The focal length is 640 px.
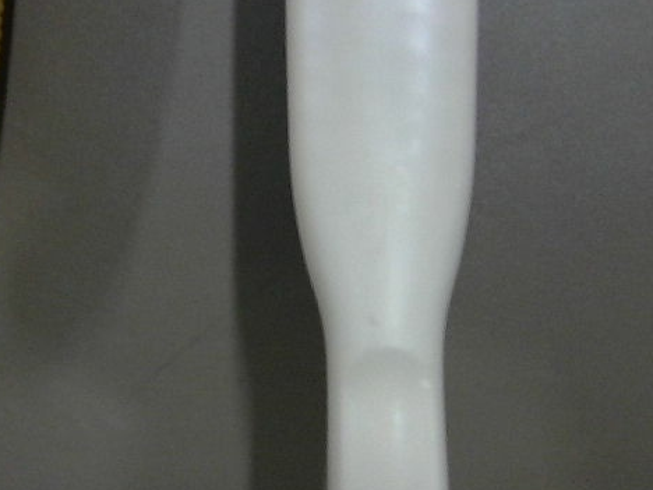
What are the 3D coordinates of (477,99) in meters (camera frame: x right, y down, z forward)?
(0.047, -0.045, 0.200)

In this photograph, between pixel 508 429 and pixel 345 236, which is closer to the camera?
pixel 345 236

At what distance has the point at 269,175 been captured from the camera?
202mm

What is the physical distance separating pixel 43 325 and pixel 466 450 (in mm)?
142

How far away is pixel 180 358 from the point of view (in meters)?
0.207

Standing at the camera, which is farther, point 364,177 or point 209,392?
point 209,392

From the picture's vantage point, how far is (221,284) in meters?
0.205

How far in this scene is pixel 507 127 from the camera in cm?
20.1

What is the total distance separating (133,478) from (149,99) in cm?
12.2

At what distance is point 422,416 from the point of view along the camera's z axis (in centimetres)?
12.5

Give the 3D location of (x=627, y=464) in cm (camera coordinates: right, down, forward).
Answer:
(9.8, 7.1, 21.0)

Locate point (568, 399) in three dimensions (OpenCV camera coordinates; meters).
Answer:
(0.078, 0.050, 0.208)

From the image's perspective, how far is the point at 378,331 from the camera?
4.92 inches

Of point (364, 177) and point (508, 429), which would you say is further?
point (508, 429)

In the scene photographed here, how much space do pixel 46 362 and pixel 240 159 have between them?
3.57 inches

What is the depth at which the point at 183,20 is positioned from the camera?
0.648ft

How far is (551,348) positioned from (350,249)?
11.0cm

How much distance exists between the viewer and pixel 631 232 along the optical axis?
0.204 m

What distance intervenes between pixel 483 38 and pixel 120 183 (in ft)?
0.397

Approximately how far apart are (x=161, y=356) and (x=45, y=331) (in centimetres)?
3.8

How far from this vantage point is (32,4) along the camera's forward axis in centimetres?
19.7
